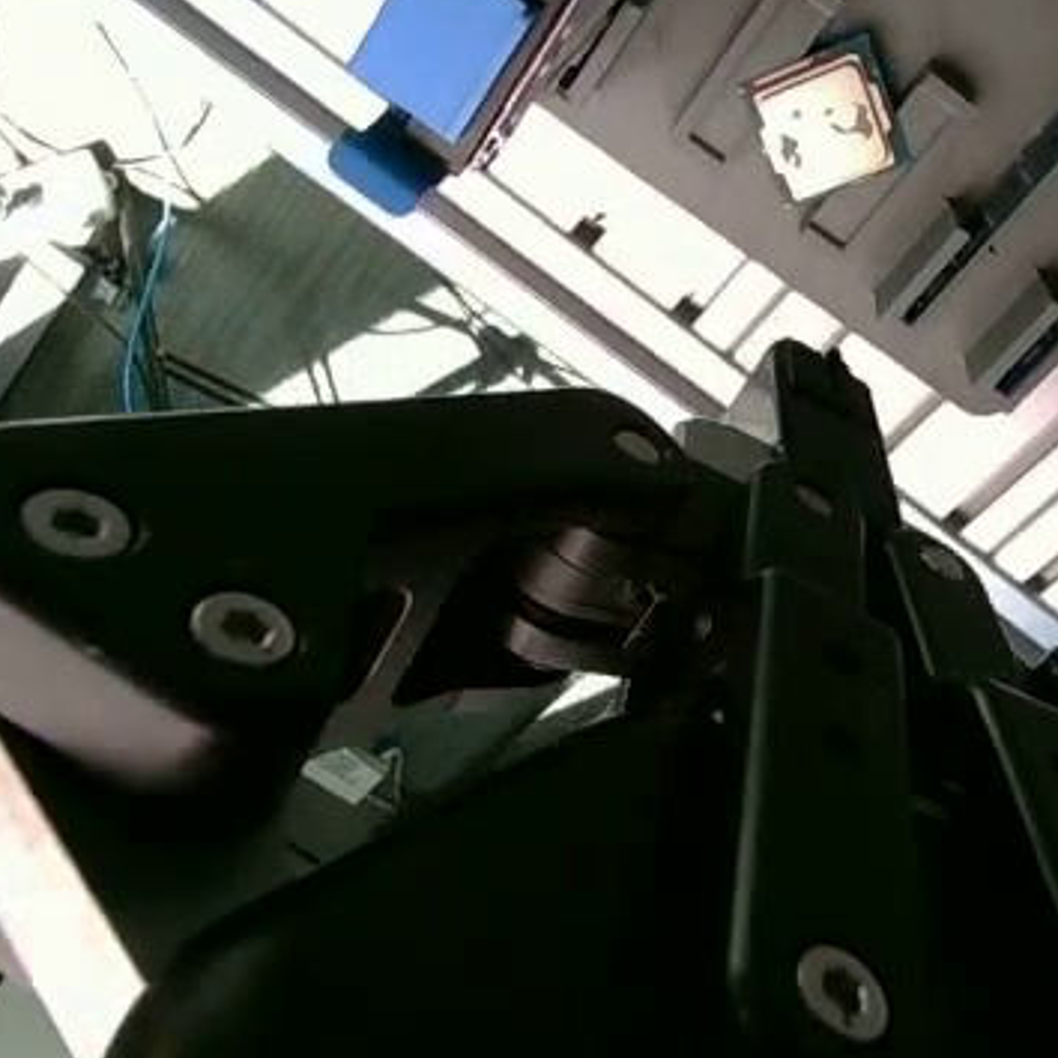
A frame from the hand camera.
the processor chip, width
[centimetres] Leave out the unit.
3.6
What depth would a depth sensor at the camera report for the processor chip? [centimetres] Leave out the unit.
32.5
